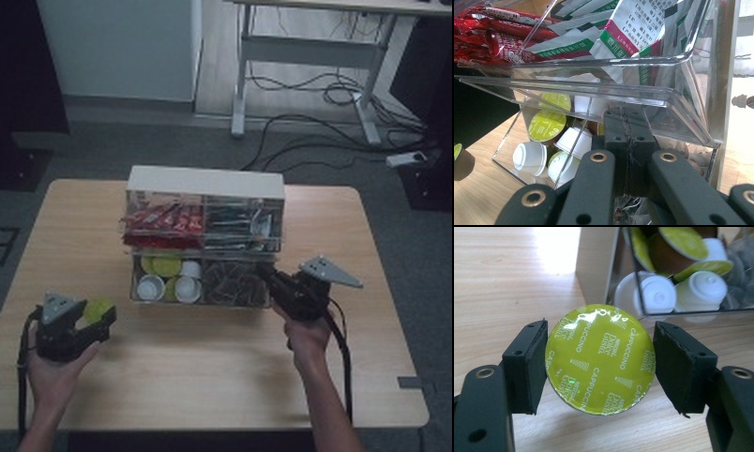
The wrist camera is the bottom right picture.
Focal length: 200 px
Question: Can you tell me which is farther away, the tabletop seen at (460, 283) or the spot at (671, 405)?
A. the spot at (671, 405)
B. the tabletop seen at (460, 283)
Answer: B

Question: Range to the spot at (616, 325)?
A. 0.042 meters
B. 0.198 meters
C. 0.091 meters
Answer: C

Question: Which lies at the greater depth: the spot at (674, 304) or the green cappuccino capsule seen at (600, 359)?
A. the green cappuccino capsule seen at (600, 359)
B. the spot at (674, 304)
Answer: B

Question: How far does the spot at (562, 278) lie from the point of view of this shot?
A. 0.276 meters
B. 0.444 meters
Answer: A

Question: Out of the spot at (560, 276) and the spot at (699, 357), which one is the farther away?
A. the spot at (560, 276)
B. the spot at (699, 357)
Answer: A

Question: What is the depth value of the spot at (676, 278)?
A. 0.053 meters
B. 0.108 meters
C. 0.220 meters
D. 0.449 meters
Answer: C

